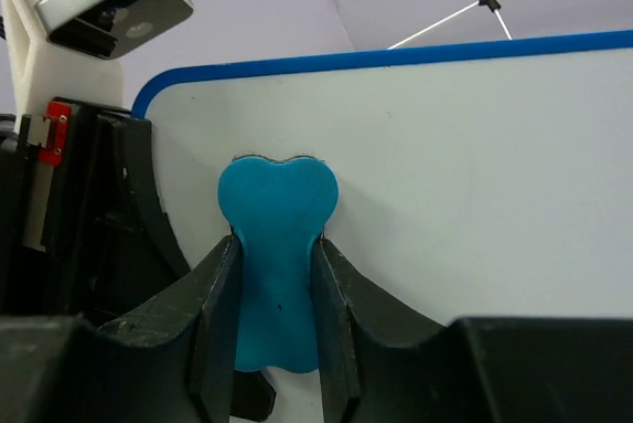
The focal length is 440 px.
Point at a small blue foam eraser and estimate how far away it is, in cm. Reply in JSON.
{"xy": [278, 205], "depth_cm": 13.5}
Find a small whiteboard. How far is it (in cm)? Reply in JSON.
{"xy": [476, 156], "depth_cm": 15.5}
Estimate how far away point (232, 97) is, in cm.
16.0
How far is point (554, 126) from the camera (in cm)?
15.1
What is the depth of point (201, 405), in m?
0.076
